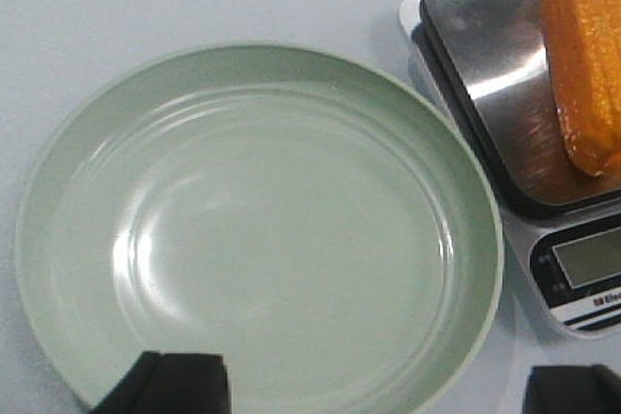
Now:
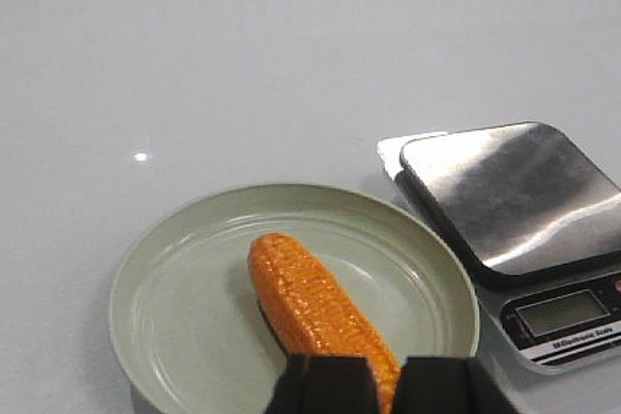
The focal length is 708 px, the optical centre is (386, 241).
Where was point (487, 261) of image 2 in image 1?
[521, 177]
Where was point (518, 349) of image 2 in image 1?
[549, 307]
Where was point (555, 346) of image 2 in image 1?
[596, 303]
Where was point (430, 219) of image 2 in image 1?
[452, 105]
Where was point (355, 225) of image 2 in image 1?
[354, 104]
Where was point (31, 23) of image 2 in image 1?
out of view
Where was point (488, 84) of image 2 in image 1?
out of view
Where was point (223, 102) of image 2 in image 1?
out of view
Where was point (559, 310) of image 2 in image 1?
[608, 250]
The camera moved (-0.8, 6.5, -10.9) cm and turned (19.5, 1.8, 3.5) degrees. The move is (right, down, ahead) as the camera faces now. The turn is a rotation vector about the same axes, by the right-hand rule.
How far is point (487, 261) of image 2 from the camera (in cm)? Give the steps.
Same point in image 1: (521, 177)
Lens distortion: small
Corrected for the turn = (521, 177) rotated by (-19.5, -1.8, -3.5) degrees = (504, 414)
Parallax in y = 414 - 261 = 153 px
Pixels from centre = 414 - 241 = 173 px
Depth = (focal length · move down - pixels from centre · move ahead) / parallax = (708 · 6.5 - 173 · (-10.9)) / 153 = (4602 - (-1885.7)) / 153 = 6487.7 / 153 = 42.4 cm
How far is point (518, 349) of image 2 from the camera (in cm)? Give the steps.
Same point in image 1: (549, 307)
Lens distortion: small
Corrected for the turn = (549, 307) rotated by (-19.5, -1.8, -3.5) degrees = (552, 556)
Parallax in y = 556 - 349 = 207 px
Pixels from centre = 556 - 241 = 315 px
Depth = (focal length · move down - pixels from centre · move ahead) / parallax = (708 · 6.5 - 315 · (-10.9)) / 207 = (4602 - (-3433.5)) / 207 = 8035.5 / 207 = 38.8 cm
